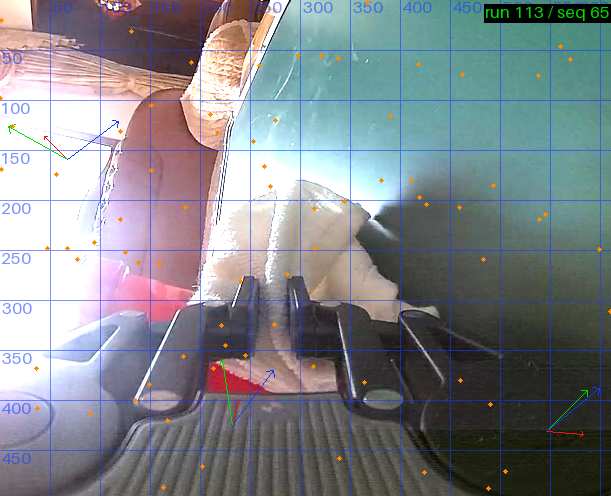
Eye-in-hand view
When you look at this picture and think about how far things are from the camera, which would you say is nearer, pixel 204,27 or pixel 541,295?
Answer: pixel 541,295
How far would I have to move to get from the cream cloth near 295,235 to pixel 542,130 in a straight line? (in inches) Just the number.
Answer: 3.9
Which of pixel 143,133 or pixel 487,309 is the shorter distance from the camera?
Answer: pixel 487,309
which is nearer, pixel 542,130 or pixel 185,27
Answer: pixel 542,130
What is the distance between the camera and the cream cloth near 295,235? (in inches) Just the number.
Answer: 4.9
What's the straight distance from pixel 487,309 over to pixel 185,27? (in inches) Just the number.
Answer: 114.3
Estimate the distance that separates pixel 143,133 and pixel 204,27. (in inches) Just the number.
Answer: 49.0
